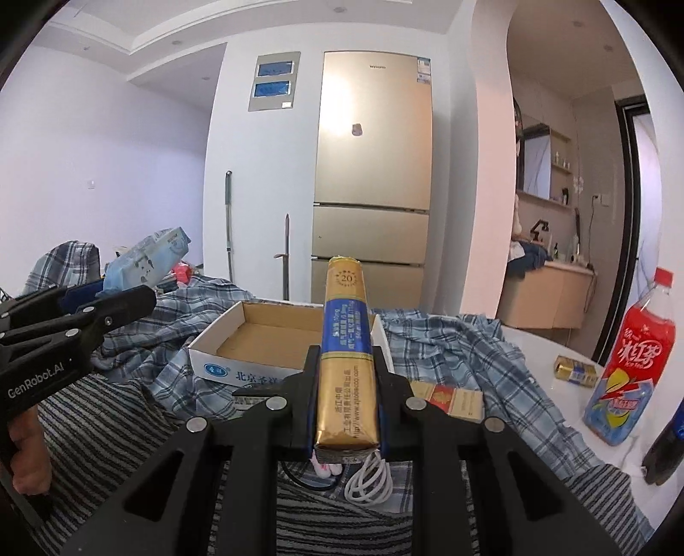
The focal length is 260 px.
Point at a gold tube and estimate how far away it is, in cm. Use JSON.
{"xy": [347, 406], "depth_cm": 7.5}
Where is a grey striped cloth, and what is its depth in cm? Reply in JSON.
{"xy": [162, 373], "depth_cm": 26.5}
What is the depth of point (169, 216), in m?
2.74
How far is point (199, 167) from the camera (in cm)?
309.8
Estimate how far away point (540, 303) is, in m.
1.23
